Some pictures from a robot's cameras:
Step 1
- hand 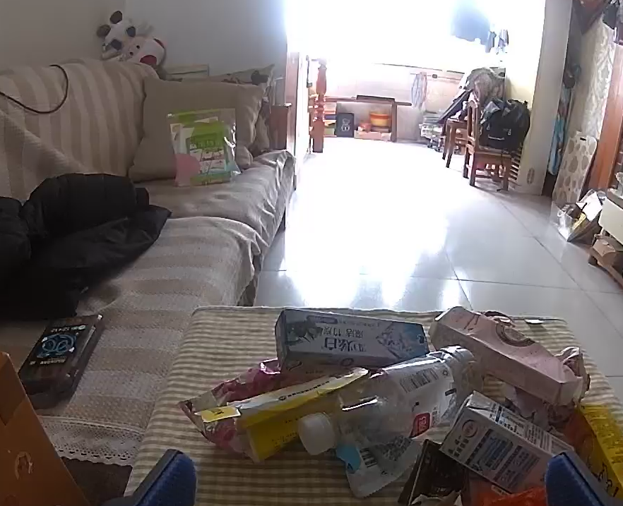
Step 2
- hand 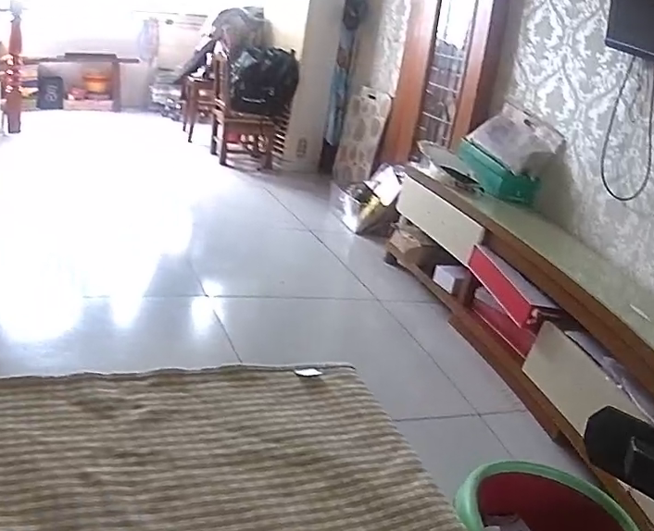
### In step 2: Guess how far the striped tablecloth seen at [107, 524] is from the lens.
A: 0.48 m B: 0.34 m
B

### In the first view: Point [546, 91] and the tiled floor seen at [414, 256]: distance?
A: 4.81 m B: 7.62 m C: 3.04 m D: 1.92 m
D

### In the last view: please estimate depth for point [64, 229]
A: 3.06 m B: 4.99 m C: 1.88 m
C

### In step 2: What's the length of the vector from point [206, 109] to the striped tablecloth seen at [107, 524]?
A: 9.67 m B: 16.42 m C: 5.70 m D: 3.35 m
D

